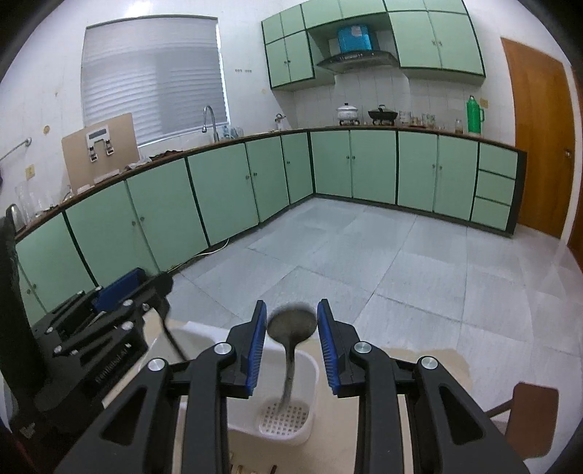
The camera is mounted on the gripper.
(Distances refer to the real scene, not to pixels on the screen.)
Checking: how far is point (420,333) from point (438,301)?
24.4 cm

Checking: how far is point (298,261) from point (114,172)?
134.0 cm

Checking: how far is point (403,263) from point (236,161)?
133.3 cm

